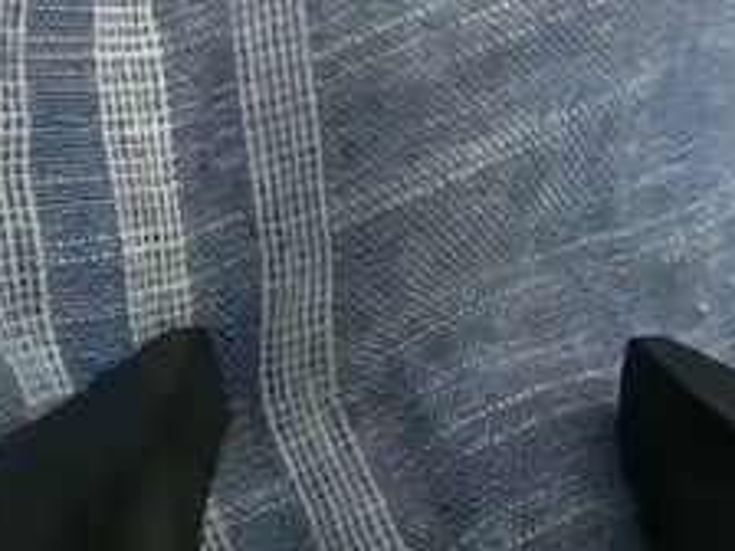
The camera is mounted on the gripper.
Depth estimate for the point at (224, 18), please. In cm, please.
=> 10.6
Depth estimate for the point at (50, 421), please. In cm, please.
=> 8.4
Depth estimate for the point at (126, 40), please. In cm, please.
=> 10.3
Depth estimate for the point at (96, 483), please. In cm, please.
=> 7.5
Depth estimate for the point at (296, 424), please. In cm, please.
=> 10.9
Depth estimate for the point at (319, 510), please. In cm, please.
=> 10.6
